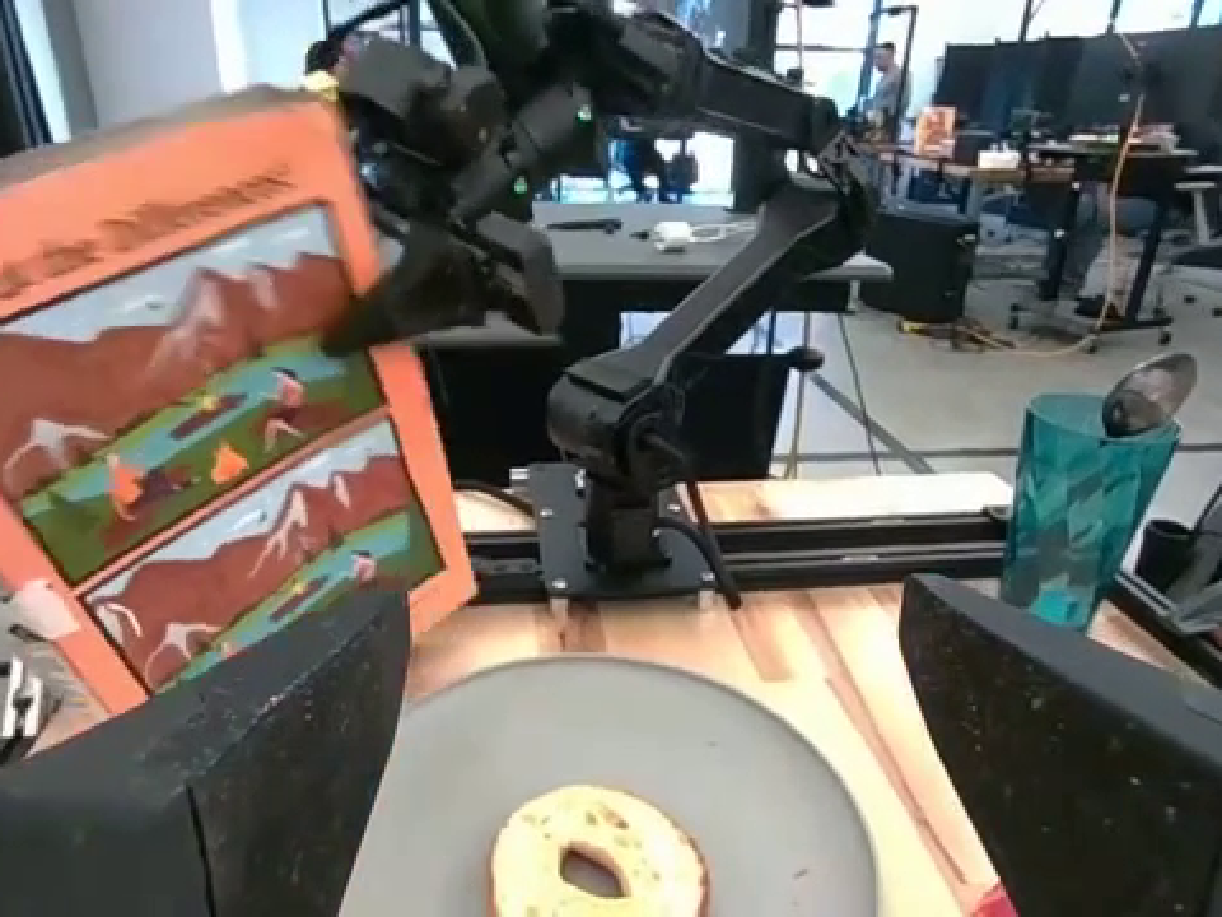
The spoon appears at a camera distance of 55.0 cm.
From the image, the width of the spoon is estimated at 4.2 cm.
